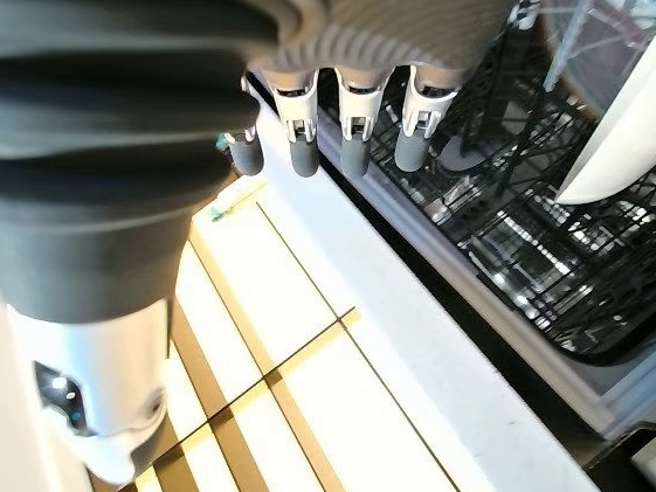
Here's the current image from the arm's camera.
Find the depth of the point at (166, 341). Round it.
about 7 cm
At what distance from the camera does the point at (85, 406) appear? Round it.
about 6 cm
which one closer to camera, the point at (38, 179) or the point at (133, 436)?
the point at (38, 179)
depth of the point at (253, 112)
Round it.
about 6 cm
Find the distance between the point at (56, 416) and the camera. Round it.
about 6 cm
